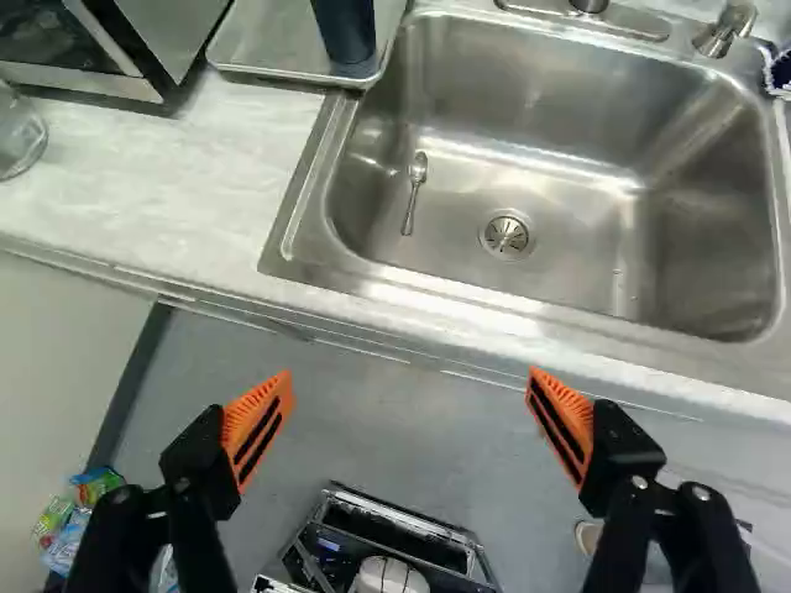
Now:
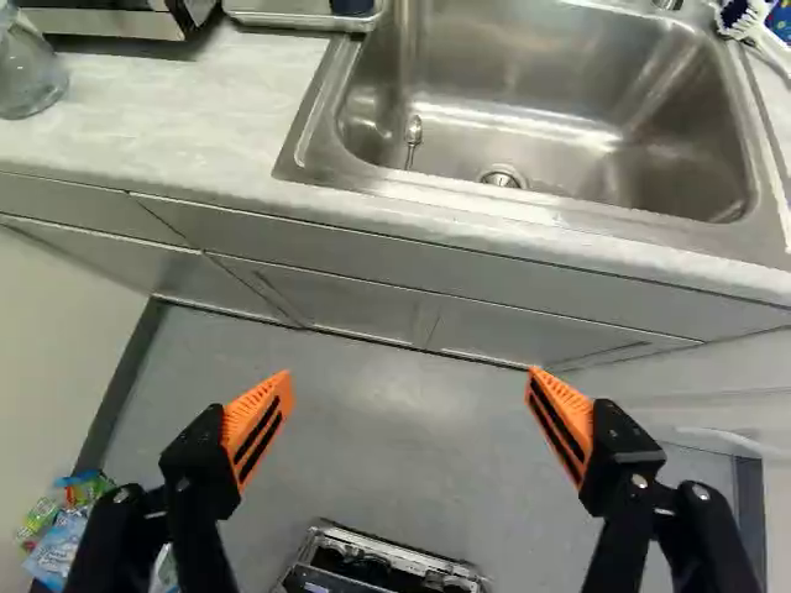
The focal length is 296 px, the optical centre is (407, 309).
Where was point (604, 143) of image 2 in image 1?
[624, 191]
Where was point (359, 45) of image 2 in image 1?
[356, 104]
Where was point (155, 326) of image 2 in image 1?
[161, 330]
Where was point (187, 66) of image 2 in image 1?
[170, 124]
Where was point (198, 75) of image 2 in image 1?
[182, 137]
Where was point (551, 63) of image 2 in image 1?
[573, 106]
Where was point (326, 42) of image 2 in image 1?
[321, 99]
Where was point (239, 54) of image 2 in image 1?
[226, 111]
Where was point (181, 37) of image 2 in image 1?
[158, 100]
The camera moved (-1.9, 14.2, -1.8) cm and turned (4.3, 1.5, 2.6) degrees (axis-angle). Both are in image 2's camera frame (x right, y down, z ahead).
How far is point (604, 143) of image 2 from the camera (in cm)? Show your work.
In image 1: (624, 191)
Lens distortion: small
With the camera's turn undone = (624, 191) rotated by (-4.3, -1.5, -2.6) degrees = (602, 209)
Parallax in y = 209 − 143 = 66 px
Pixels from centre = 209 − 309 = -100 px
Depth = (focal length × move down − pixels from centre × move ahead) ÷ parallax = (296 × 14.2 − (-100) × (-1.8)) ÷ 66 = (4203.2 − 180) ÷ 66 = 4023.2 ÷ 66 = 61.0 cm
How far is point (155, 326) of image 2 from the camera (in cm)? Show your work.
In image 1: (161, 330)
Lens distortion: small
With the camera's turn undone = (161, 330) rotated by (-4.3, -1.5, -2.6) degrees = (147, 365)
Parallax in y = 365 − 326 = 39 px
Pixels from centre = 365 − 309 = 56 px
Depth = (focal length × move down − pixels from centre × move ahead) ÷ parallax = (296 × 14.2 − 56 × (-1.8)) ÷ 39 = (4203.2 − (-100.8)) ÷ 39 = 4304 ÷ 39 = 110.4 cm
